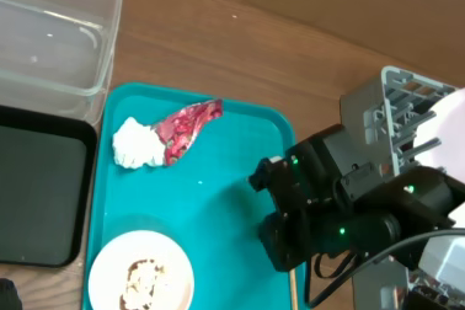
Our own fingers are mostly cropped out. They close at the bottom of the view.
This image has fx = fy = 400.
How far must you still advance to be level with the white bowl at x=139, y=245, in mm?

317

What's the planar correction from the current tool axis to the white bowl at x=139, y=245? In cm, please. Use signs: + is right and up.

[-8.8, -23.2]

